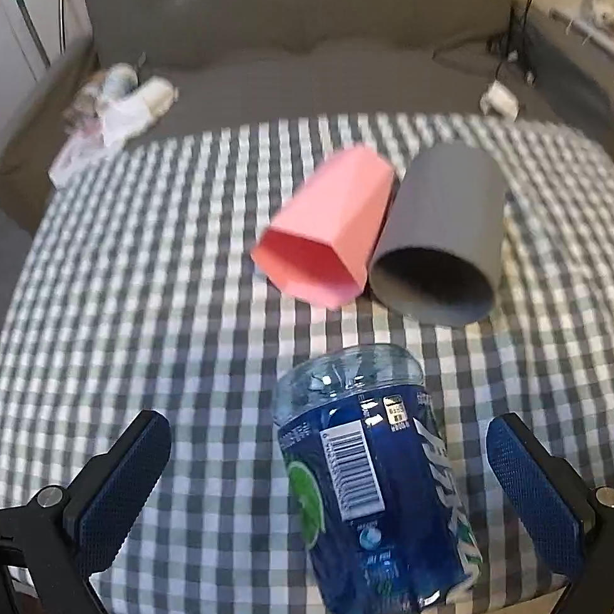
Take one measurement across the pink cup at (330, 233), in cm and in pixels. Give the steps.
Physical size ≈ 10.7 cm
Edge pixels: (288, 295), (383, 158)
Size in pixels = sqrt((383 - 288)^2 + (295 - 158)^2) = 167 px
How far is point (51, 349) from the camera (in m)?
0.23
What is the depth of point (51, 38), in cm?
73.3
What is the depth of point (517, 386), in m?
0.20
